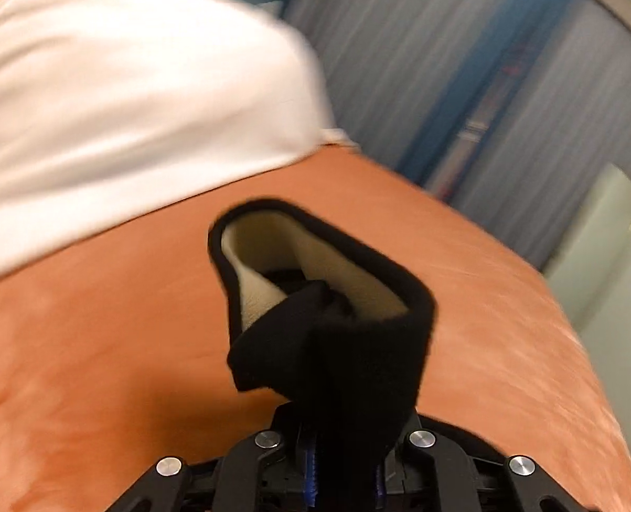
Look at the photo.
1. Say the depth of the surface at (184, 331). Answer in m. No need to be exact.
0.29 meters
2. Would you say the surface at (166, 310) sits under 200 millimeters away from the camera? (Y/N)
N
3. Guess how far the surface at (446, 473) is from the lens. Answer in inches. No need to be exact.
2 inches
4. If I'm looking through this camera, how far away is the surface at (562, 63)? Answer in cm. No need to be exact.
138 centimeters
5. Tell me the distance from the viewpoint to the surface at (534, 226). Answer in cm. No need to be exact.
182 centimeters
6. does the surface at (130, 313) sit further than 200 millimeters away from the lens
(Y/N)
Y
